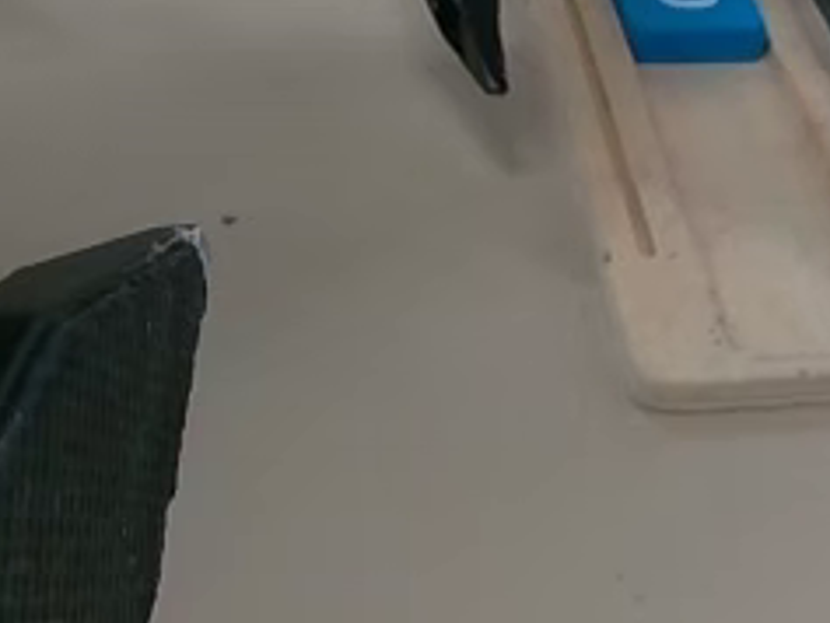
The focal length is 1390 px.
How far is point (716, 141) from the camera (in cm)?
27.3
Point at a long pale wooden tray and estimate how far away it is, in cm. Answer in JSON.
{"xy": [772, 281], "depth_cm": 24.1}
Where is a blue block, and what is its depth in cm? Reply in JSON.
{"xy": [688, 12], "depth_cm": 29.9}
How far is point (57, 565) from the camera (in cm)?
7.2
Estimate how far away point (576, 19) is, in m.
0.307
